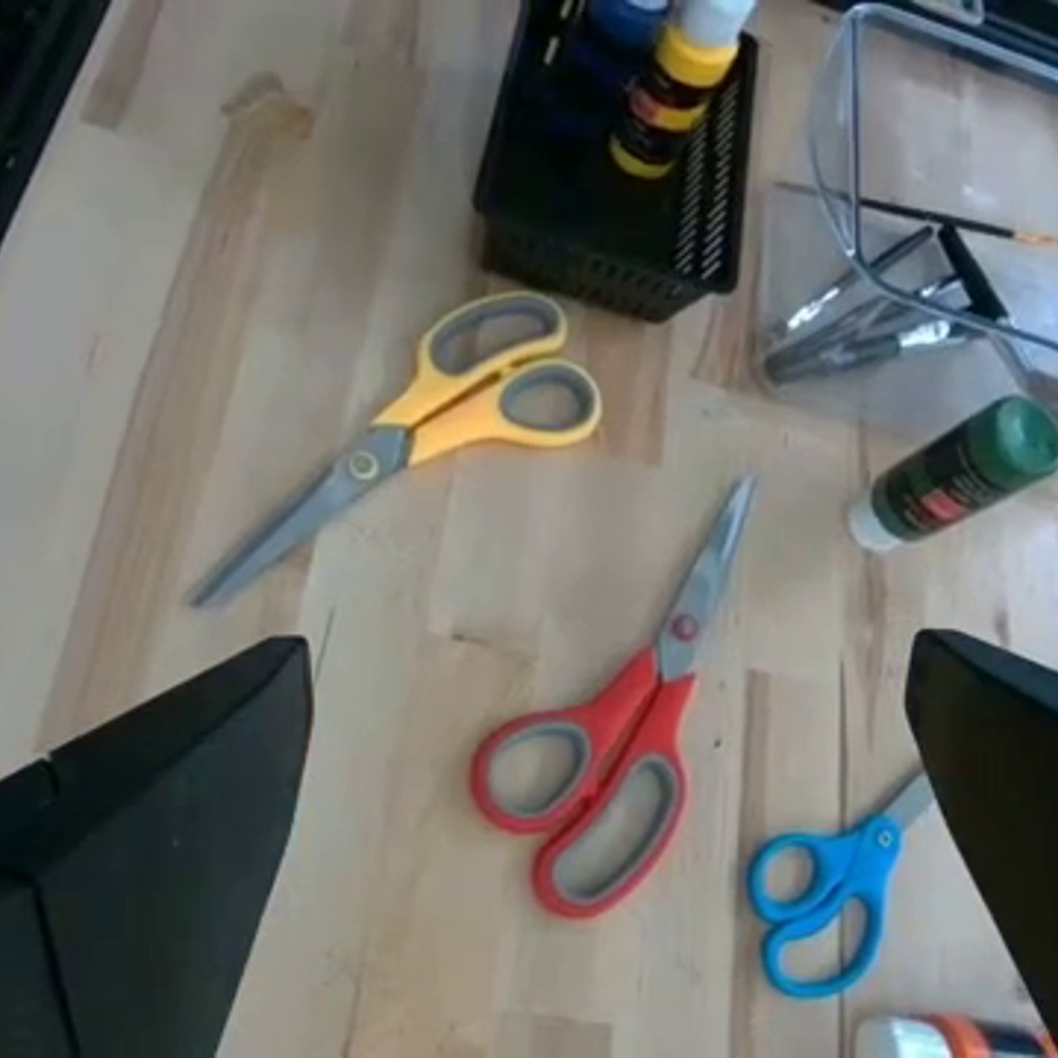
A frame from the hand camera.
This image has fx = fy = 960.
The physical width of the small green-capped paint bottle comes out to 3 cm.
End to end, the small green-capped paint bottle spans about 10 cm.
